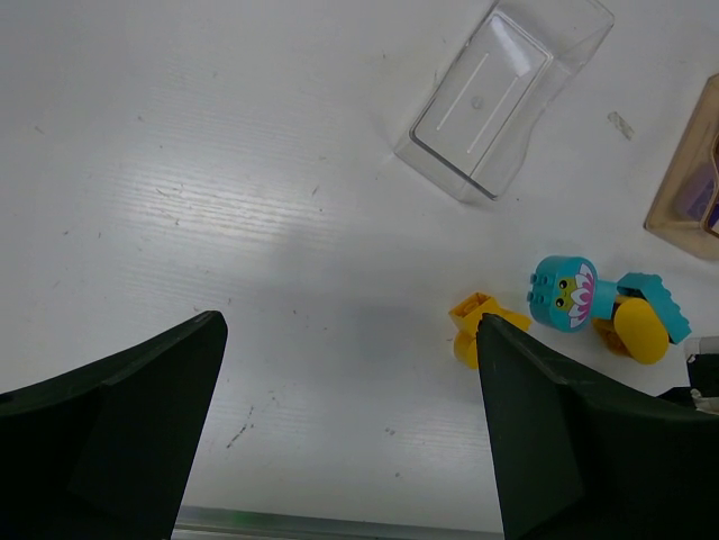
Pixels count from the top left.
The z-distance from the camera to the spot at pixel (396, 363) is 0.374 m.
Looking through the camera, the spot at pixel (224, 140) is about 0.340 m away.
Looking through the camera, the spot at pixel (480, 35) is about 0.363 m away.
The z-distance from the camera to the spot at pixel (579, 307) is 0.362 m.
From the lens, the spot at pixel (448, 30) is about 0.359 m away.
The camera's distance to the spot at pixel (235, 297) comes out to 0.350 m.
